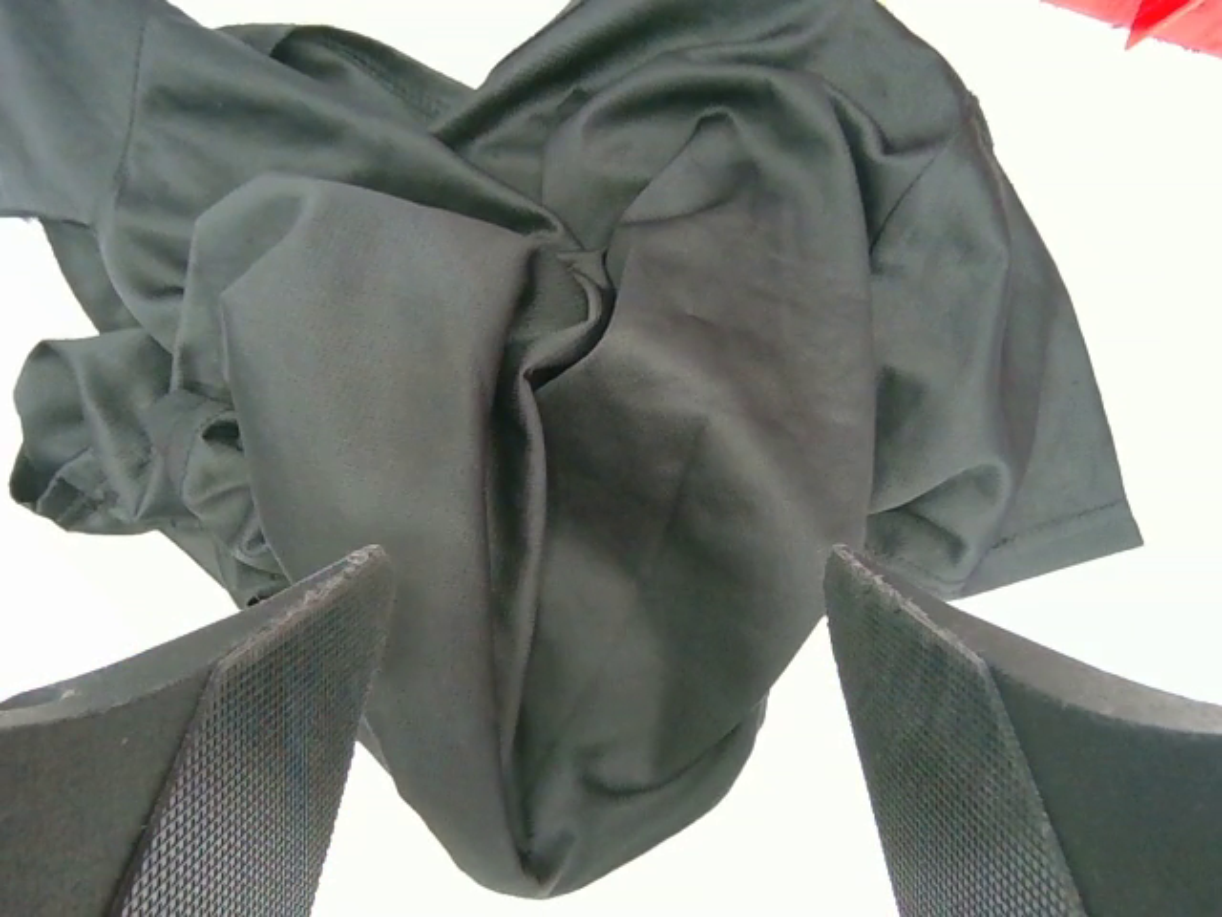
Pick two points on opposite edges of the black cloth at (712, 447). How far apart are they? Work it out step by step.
Physical span ~ 36.2 cm
Edge pixels: (23, 447), (1112, 447)
Span in the image = 1112 - 23 = 1089 px
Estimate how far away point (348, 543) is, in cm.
18.7
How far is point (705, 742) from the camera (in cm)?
21.8
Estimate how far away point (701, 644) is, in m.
0.214
